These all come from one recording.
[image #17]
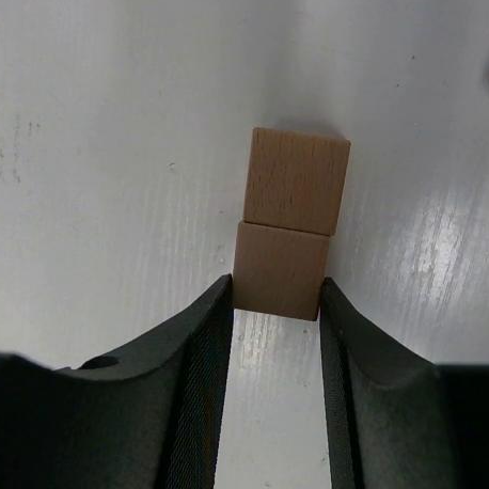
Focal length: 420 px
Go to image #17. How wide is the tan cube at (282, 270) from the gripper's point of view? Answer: 0.029 m
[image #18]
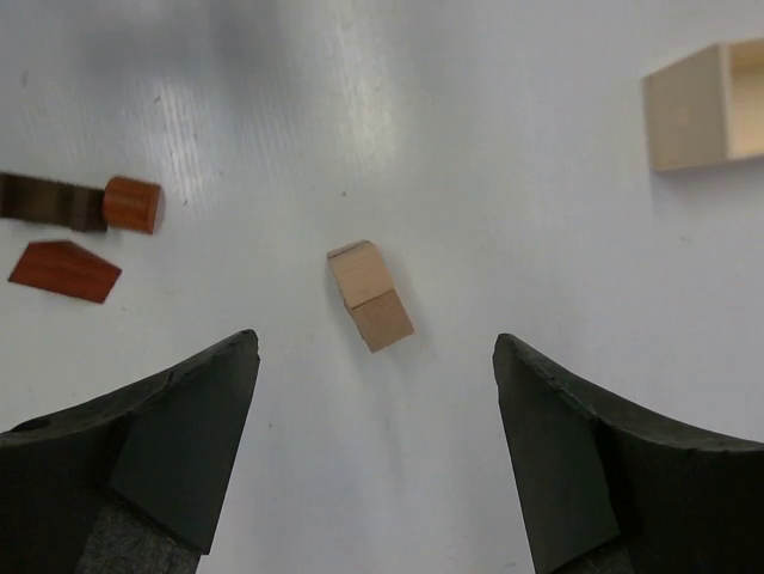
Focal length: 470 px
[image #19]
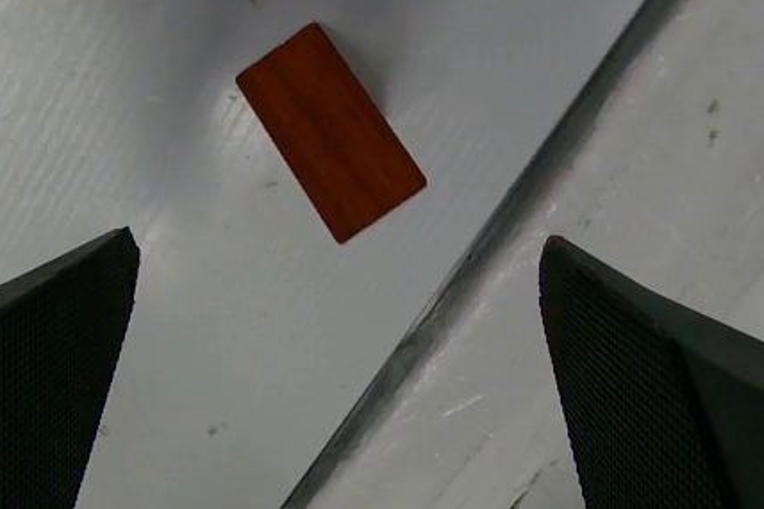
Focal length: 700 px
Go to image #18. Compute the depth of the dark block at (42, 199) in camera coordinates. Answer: 0.299 m
